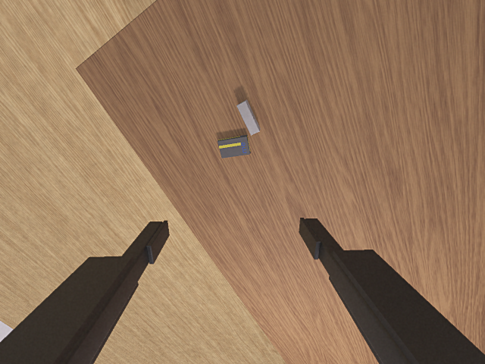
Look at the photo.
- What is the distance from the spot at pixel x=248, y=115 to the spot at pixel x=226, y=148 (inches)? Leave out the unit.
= 3.0
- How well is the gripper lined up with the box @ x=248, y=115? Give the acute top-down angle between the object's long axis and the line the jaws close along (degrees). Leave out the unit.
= 62
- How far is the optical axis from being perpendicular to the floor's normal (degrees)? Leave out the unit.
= 61
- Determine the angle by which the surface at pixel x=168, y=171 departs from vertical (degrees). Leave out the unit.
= 90
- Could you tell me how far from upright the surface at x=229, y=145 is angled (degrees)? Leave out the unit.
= 90
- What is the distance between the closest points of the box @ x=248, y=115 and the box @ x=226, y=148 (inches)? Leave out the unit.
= 0.4
